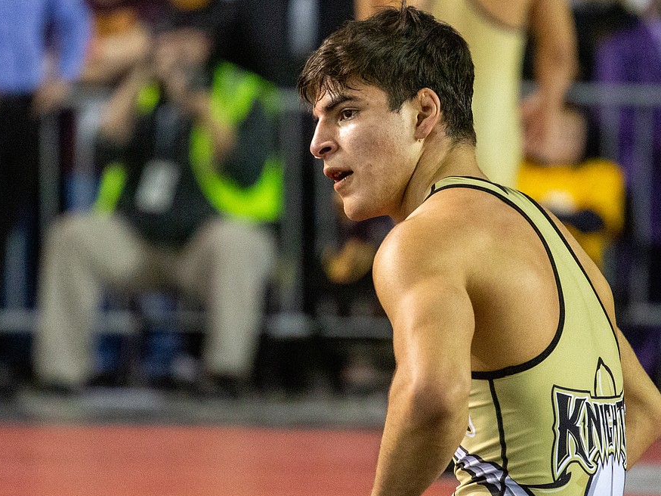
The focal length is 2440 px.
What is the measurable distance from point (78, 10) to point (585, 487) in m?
9.87

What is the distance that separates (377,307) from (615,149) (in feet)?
6.27

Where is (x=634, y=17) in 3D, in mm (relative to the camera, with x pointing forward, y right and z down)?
(13949, 1743, -1317)

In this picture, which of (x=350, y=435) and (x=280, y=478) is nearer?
(x=280, y=478)

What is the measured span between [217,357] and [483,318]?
914cm

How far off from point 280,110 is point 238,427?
3.23m

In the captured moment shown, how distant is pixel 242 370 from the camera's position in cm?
1260

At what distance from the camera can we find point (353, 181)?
384cm

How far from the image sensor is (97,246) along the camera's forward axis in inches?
504

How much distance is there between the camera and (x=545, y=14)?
896cm

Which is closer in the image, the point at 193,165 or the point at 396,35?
the point at 396,35

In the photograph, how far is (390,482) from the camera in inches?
131

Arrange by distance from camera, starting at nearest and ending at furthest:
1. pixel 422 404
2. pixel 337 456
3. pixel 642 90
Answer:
pixel 422 404 → pixel 337 456 → pixel 642 90

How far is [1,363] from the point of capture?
13.9 m

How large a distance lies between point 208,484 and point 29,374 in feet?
19.3

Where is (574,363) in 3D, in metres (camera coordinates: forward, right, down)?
(3.55, 0.36, 0.17)

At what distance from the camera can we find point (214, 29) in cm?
1336

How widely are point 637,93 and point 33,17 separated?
3.53m

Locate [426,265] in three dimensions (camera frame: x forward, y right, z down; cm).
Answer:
(329, 13, 2)

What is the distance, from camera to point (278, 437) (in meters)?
10.6

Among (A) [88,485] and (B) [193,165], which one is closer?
(A) [88,485]

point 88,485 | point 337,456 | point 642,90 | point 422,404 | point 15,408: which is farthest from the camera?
point 642,90

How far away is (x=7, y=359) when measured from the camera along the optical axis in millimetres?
13857
